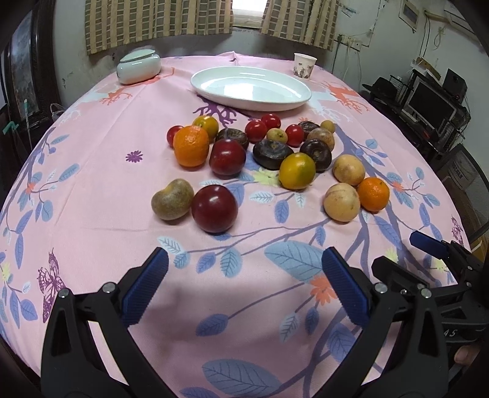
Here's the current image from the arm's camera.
Check whether the brown-green fruit at pixel (172,202) measures more than 6cm from side to side.
(a) Yes (b) No
b
How long is the brown-green fruit at pixel (172,202) in actual size?
(a) 3.8cm (b) 5.6cm
a
what is distance of the white oval plate at pixel (241,87) to the camera
(a) 13.6cm (b) 22.4cm (c) 36.7cm
c
